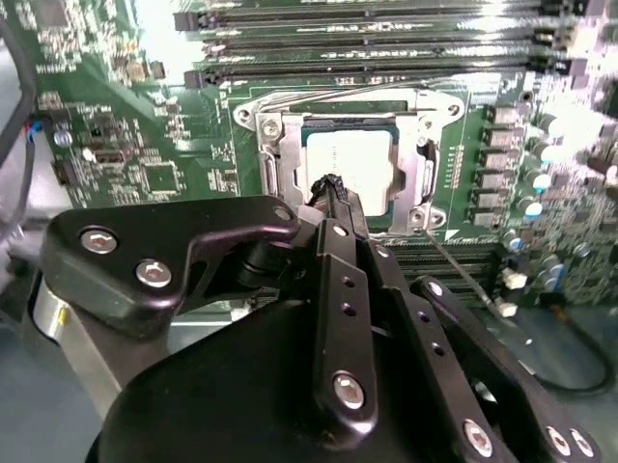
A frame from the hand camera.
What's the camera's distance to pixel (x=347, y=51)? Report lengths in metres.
0.16 m, roughly.

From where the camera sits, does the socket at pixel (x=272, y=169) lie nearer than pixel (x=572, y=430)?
no

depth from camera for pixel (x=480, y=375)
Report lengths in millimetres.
That's 102 mm.

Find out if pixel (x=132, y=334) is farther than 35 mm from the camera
yes

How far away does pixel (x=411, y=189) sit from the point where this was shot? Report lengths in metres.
The camera is 0.18 m from pixel (x=411, y=189).

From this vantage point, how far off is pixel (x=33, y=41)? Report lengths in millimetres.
It's 162 mm away.

